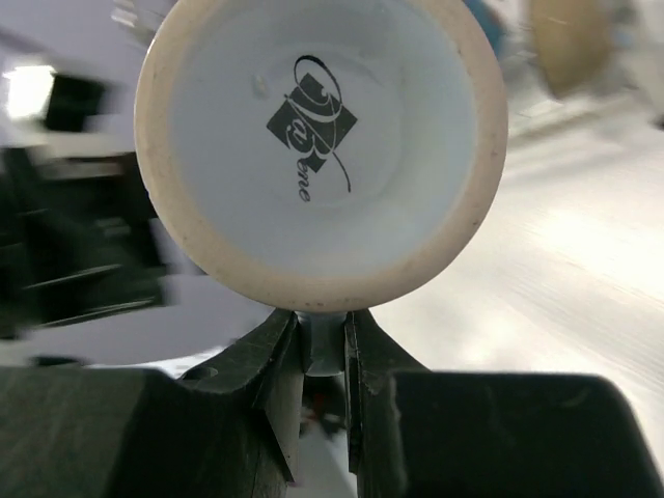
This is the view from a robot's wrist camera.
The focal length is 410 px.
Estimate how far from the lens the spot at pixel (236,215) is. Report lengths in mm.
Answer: 91
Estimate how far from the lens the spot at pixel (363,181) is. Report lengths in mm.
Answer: 96
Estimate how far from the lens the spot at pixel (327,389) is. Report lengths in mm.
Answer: 633
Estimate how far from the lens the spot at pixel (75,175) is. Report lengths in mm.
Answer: 249
